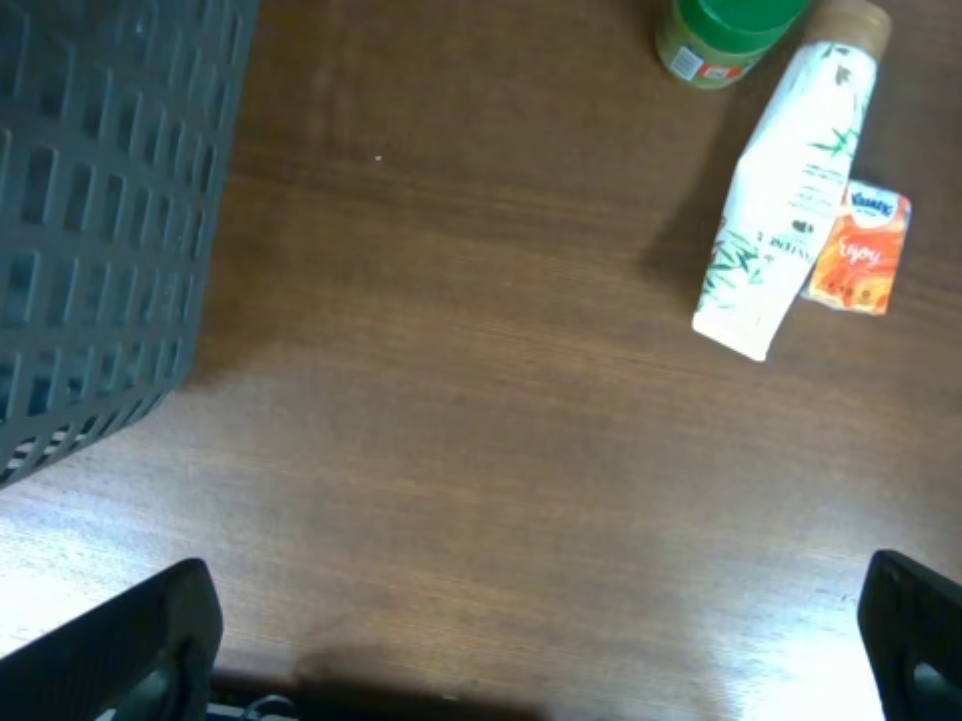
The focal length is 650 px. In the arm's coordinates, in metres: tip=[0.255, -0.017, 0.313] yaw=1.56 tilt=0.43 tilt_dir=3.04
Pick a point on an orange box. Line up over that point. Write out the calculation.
Orange box: at (852, 277)
Where the gripper would land: (522, 401)
Gap right in the image ≈ 0.202 m
Gap up in the image ≈ 0.080 m
Image right, in the arm's axes = (cos(yaw), sin(yaw)) = (cos(1.56), sin(1.56)) = (0.011, 1.000)
Image up, in the arm's axes = (-sin(yaw), cos(yaw)) = (-1.000, 0.011)
Move = gap right × image right + gap up × image up = 0.202 × (0.011, 1.000) + 0.080 × (-1.000, 0.011) = (-0.078, 0.203) m
Goal = tip + move = (0.255, -0.017) + (-0.078, 0.203) = (0.177, 0.186) m
Length of the move = √((-0.078)² + 0.203²) = 0.217 m
Lined up before moving (within 0.02 m)? 0.217 ≥ 0.02, so no
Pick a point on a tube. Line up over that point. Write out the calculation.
Tube: at (798, 153)
Where the gripper would land: (522, 401)
Gap right in the image ≈ 0.161 m
Gap up in the image ≈ 0.152 m
Image right, in the arm's axes = (cos(yaw), sin(yaw)) = (cos(1.56), sin(1.56)) = (0.011, 1.000)
Image up, in the arm's axes = (-sin(yaw), cos(yaw)) = (-1.000, 0.011)
Move = gap right × image right + gap up × image up = 0.161 × (0.011, 1.000) + 0.152 × (-1.000, 0.011) = (-0.150, 0.163) m
Goal = tip + move = (0.255, -0.017) + (-0.150, 0.163) = (0.105, 0.146) m
Length of the move = √((-0.150)² + 0.163²) = 0.222 m
Lined up before moving (within 0.02 m)? 0.222 ≥ 0.02, so no
